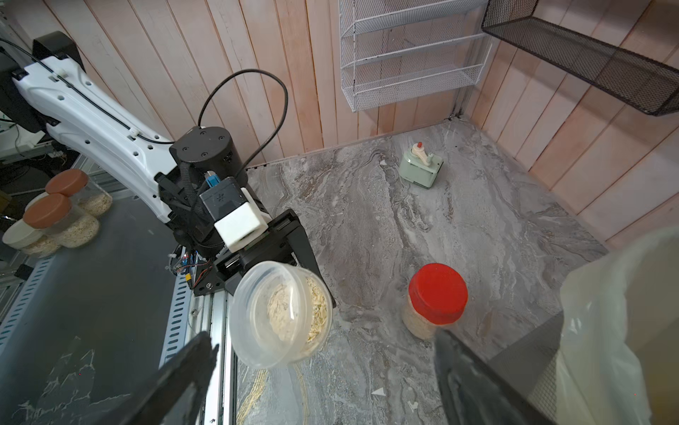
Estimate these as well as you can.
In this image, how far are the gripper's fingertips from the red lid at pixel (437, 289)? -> I estimate 26.4 centimeters.
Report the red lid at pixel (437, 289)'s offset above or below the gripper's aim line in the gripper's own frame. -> The gripper should go 13.8 centimeters down.
